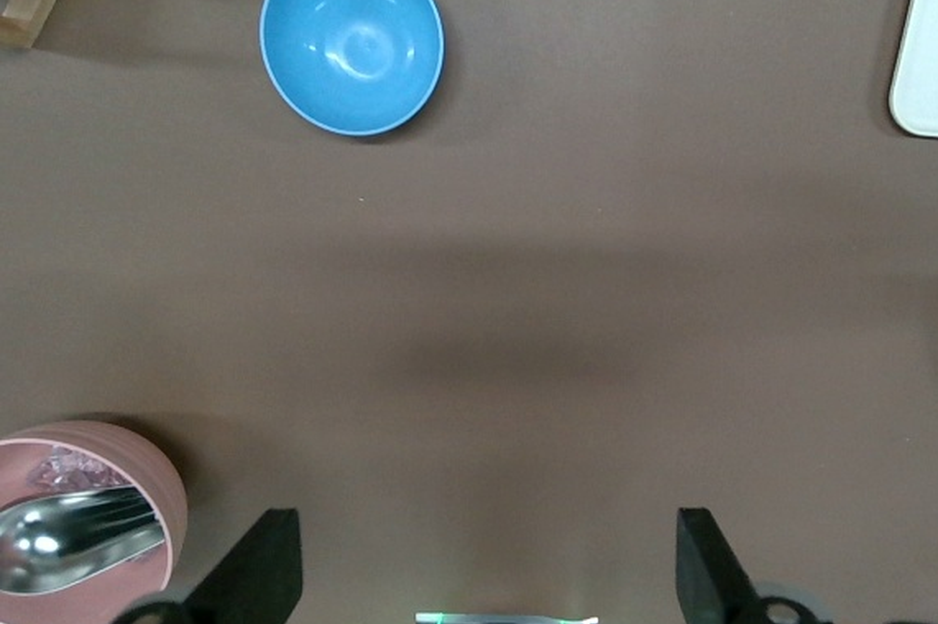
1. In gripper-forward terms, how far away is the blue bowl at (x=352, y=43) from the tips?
Roughly 14.1 in.
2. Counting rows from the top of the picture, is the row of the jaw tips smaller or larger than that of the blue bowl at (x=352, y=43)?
Larger.
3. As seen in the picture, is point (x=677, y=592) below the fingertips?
Yes.
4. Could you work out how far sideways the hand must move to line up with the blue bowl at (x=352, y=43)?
Left by 5.2 in.
